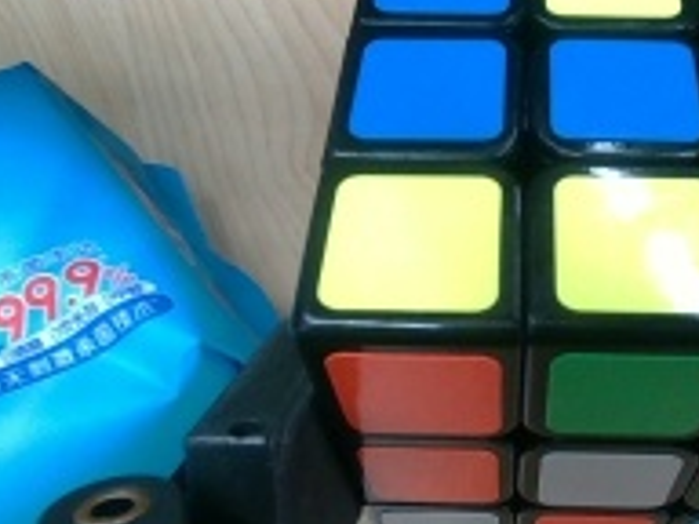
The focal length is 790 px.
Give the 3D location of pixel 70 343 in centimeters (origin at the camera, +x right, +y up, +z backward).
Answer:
(-4.7, -1.5, -15.0)

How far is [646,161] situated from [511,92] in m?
0.01

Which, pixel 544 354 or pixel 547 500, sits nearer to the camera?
pixel 544 354

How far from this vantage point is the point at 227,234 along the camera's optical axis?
0.26 meters

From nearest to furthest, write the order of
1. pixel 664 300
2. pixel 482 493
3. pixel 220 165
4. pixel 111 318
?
pixel 664 300 < pixel 482 493 < pixel 111 318 < pixel 220 165

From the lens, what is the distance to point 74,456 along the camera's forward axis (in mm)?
141

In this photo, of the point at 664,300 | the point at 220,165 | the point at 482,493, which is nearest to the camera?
the point at 664,300

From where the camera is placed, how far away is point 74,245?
6.39 inches

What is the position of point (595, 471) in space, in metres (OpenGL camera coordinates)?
(0.023, -0.020, -0.071)

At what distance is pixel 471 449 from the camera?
70 millimetres

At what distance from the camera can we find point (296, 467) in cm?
6.4

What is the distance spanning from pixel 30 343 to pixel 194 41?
0.22 meters

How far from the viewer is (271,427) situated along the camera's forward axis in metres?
0.06

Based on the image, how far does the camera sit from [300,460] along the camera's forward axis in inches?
2.52

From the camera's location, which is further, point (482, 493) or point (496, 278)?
point (482, 493)

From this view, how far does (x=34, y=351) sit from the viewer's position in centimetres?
15.0

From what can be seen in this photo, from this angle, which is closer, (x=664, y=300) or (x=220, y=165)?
(x=664, y=300)

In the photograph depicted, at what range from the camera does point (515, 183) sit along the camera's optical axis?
6.2 cm

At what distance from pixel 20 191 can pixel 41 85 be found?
4.2 centimetres

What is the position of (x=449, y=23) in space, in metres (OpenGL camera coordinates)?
(0.010, 0.022, -0.074)

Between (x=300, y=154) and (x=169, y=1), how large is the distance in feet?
0.40

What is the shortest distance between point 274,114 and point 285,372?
0.24m

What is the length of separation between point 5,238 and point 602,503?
12.8 centimetres
